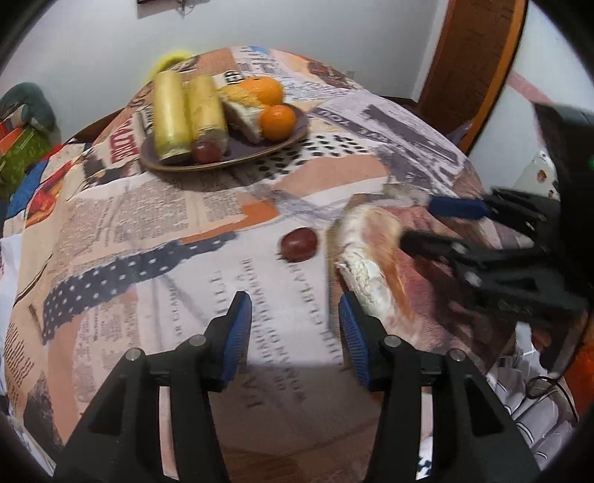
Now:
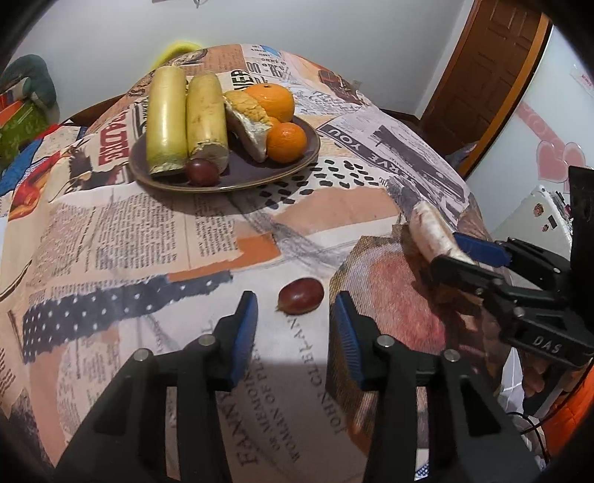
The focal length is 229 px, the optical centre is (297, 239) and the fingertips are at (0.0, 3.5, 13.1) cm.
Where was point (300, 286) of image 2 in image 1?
[298, 234]
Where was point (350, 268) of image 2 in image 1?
[344, 222]
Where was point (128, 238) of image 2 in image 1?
[144, 215]
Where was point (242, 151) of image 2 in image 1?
[240, 136]
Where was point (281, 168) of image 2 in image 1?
[275, 145]
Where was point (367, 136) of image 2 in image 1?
[356, 114]
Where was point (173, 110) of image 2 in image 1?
[176, 106]
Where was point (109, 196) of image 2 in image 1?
[124, 186]
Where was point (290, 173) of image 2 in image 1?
[282, 146]
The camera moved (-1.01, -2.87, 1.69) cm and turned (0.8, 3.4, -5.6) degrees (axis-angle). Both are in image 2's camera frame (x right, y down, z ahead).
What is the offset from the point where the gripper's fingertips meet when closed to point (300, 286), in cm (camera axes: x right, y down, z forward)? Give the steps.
In image 1: (298, 234)
Lens distortion: small
Without the rotation = (298, 234) rotated by (-0.8, -3.4, 5.6) degrees = (285, 237)
Disparity in y = 237 - 286 = -49 px
Pixels from centre = 237 - 239 = -2 px
Depth = (focal length * move down - pixels from centre * move ahead) / disparity = (229 * (-2.87) - (-2) * 1.69) / (-49) = (-657.23 - (-3.38)) / (-49) = -653.85 / (-49) = 13.3 cm
Right of the camera = (x - centre x) * depth / focal length = (300 - 297) * 13.3 / 229 = 0.2 cm
Down from the camera = (y - centre y) * depth / focal length = (286 - 239) * 13.3 / 229 = 2.7 cm
From the fingertips = (right, down, depth) - fingertips = (0.2, 2.7, 13.3) - (0.0, 3.5, 13.1) = (0.2, -0.8, 0.2) cm
Between the fingers? yes
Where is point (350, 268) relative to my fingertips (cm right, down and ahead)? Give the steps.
In image 1: (344, 222)
Lens distortion: small
Without the rotation = (344, 222) rotated by (-0.8, -3.4, 5.6) degrees = (331, 229)
Disparity in y = 229 - 268 = -39 px
Pixels from centre = 229 - 239 = -10 px
Depth = (focal length * move down - pixels from centre * move ahead) / disparity = (229 * (-2.87) - (-10) * 1.69) / (-39) = (-657.23 - (-16.9)) / (-39) = -640.33 / (-39) = 16.4 cm
Right of the camera = (x - centre x) * depth / focal length = (350 - 297) * 16.4 / 229 = 3.8 cm
Down from the camera = (y - centre y) * depth / focal length = (268 - 239) * 16.4 / 229 = 2.1 cm
From the fingertips = (right, down, depth) - fingertips = (3.8, 2.1, 16.4) - (0.0, 3.5, 13.1) = (3.8, -1.4, 3.3) cm
Between the fingers? no
